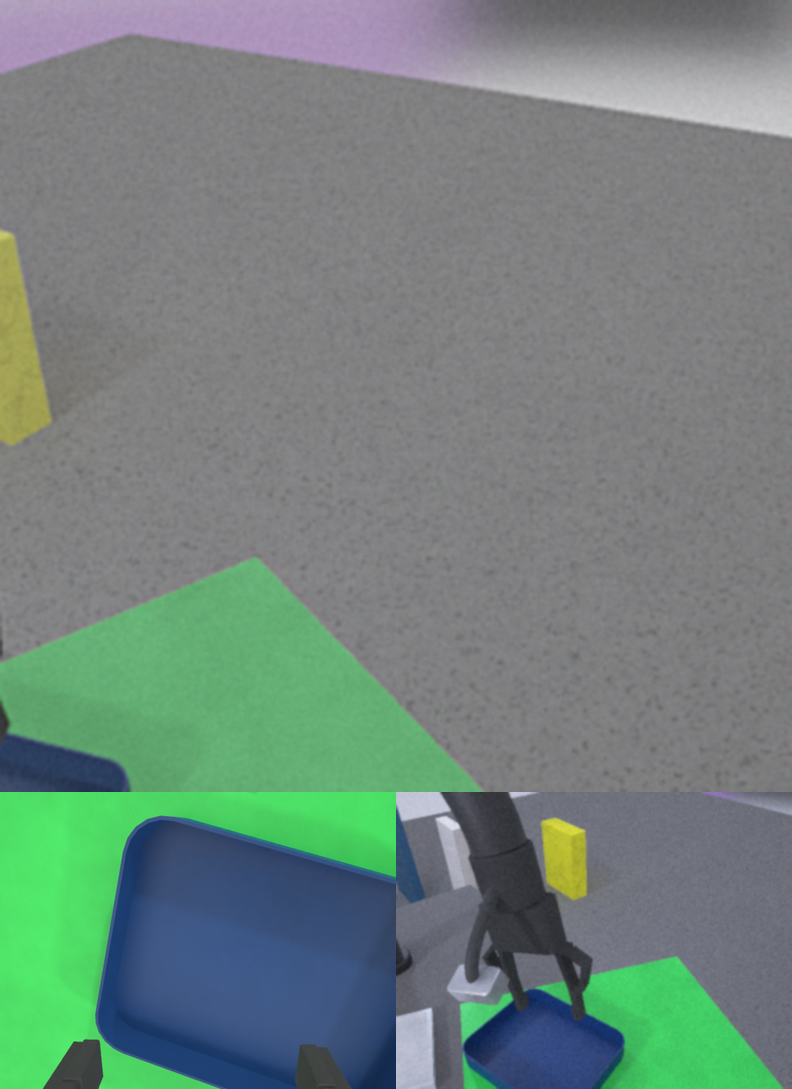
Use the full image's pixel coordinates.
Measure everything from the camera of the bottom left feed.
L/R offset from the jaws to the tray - 3.4cm right
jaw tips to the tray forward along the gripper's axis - 11.1cm
